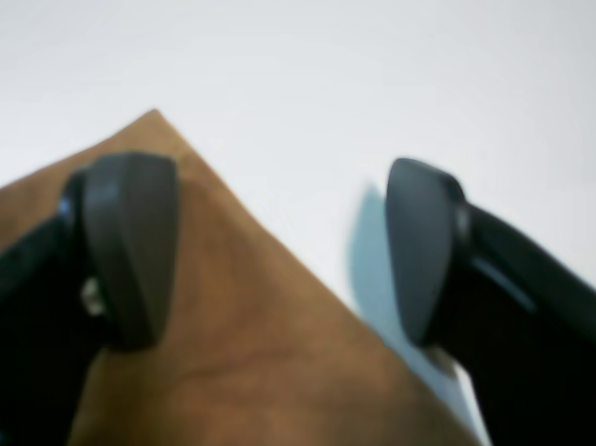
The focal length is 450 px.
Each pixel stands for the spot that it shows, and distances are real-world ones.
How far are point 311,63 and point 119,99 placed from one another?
0.189 feet

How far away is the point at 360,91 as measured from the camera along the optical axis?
0.133 m

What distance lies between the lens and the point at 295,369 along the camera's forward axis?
0.355 feet

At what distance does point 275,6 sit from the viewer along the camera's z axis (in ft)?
0.461

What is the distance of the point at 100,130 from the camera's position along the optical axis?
0.406 ft

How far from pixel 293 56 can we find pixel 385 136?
37mm

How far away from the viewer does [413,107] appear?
0.433ft

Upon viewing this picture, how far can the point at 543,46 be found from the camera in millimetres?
141

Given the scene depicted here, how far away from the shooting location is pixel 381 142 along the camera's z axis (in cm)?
12.8

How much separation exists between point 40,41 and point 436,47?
120mm

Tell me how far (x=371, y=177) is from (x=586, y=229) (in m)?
0.058

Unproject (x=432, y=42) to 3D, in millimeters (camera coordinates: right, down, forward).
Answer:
(41, -56, 139)

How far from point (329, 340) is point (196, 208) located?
49 mm

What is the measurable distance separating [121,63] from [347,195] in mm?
78

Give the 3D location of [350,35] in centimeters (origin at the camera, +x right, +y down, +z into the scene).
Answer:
(1.6, -5.8, 13.9)

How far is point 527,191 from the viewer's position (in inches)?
4.93

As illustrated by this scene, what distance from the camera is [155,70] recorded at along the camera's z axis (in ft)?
0.429

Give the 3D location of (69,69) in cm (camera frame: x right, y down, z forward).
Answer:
(-6.8, -4.5, 12.9)
